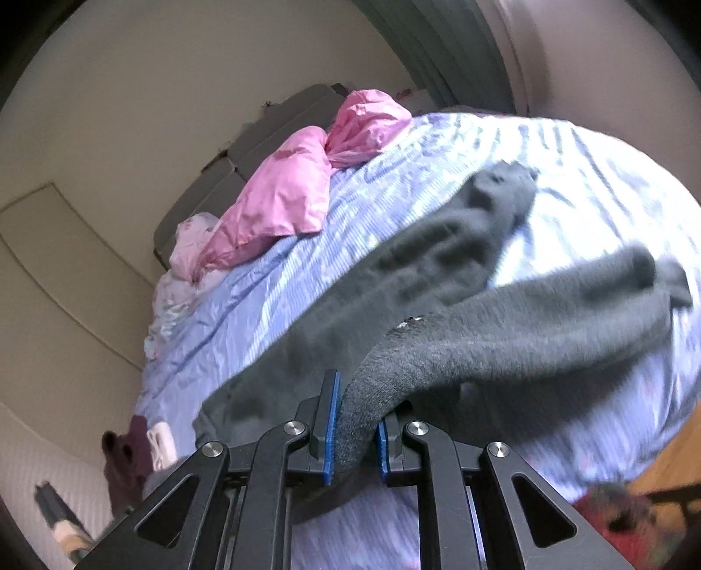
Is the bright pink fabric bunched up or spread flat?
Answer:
Bunched up
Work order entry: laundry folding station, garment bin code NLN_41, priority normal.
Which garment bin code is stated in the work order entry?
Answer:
NLN_41
Quick one: depth of the spot at pixel column 133, row 260? Round it.
Answer:
180 cm
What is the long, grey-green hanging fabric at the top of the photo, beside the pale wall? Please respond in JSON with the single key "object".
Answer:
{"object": "curtain"}
I'd like the distance from the camera to the spot at pixel column 407, row 138. Round it.
Answer:
68 cm
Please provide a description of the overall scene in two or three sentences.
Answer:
A two-jawed gripper with blue-lined tips is holding part of a dark grey garment above a bed with a pale blue and white cover. Bunched pink fabric lies towards the far side of the bed, beside a dark grey cushioned surface. Pale walls and a grey-green curtain are visible in the background.
